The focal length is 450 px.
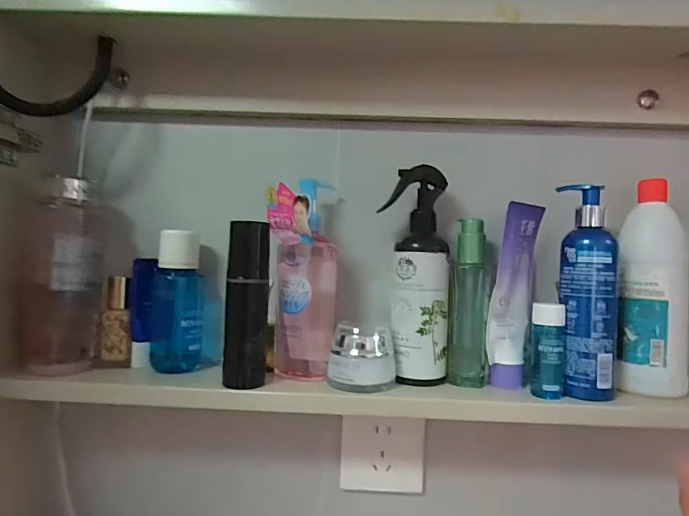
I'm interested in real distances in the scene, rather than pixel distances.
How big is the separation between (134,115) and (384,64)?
403mm

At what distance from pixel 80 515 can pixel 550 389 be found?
0.485 m

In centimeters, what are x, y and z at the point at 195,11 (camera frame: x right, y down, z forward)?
(-17.2, -28.7, 53.3)

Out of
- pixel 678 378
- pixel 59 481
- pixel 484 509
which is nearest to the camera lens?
pixel 678 378

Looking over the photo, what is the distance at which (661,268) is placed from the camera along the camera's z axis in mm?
397

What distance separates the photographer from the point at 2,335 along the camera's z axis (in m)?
0.426

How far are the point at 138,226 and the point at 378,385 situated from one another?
0.306m

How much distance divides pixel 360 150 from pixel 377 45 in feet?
0.998

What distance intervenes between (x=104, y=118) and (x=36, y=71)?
6.5 centimetres

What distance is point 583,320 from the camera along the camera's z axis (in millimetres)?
388

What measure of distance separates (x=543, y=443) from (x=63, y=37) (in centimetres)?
67.4

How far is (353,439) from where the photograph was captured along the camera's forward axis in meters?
0.463

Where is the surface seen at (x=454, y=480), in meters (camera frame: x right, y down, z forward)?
(0.135, 0.270, 0.539)

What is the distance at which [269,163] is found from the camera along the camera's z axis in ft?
1.547

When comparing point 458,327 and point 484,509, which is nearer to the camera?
point 458,327

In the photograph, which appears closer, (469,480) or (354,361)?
(354,361)

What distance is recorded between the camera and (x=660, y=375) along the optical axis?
0.390 metres

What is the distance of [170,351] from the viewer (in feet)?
1.483

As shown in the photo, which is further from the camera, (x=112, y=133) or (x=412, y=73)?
(x=412, y=73)

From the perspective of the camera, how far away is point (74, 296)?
0.437 m

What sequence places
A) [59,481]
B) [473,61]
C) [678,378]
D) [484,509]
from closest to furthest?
1. [678,378]
2. [59,481]
3. [484,509]
4. [473,61]

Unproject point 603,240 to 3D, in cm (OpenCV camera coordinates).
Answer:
(23.3, -1.6, 39.1)

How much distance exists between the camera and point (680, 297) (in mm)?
394
